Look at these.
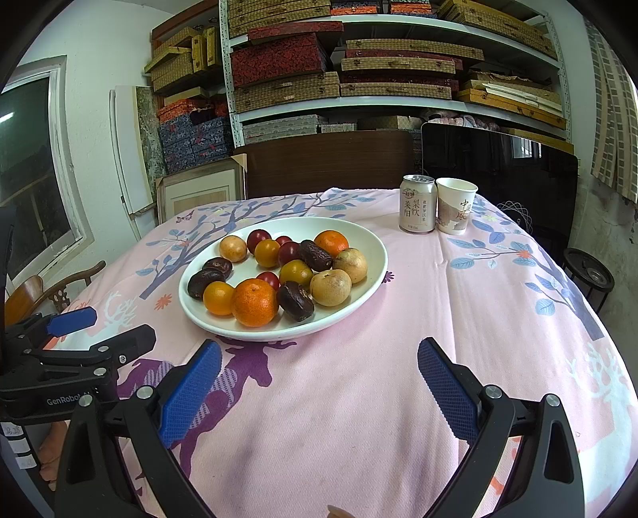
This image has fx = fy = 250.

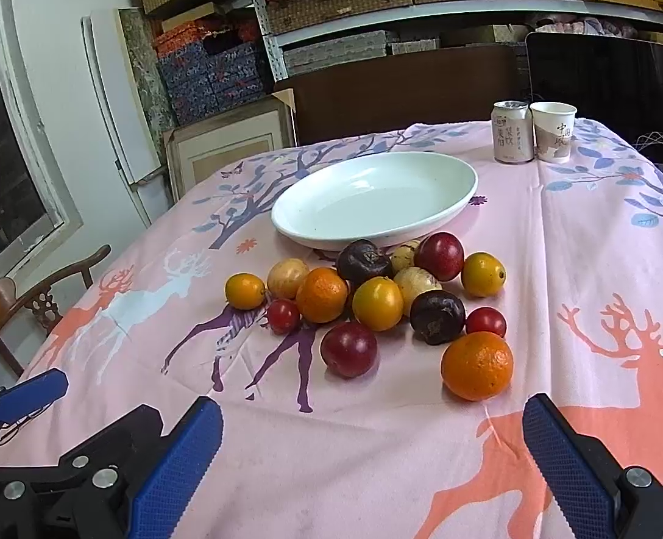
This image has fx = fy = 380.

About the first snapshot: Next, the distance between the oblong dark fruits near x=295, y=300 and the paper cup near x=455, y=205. 29.3cm.
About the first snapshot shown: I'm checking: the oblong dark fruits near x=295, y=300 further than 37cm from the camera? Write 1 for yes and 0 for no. 0
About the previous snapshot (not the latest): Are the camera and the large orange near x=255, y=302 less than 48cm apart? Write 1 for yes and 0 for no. 1
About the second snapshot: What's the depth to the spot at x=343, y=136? 134.5cm.
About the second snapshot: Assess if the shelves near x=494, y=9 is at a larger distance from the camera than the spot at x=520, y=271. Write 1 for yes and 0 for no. 1
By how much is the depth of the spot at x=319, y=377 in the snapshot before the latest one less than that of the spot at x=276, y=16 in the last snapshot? 98.3cm.
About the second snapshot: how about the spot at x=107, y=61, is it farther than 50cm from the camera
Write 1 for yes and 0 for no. 1
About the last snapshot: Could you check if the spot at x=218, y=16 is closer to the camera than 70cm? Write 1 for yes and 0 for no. 0
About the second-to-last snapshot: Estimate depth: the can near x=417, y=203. 35.9cm.
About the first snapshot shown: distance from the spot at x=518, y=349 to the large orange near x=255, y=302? 24.9cm.
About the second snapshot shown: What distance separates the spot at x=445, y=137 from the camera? 65.3cm.
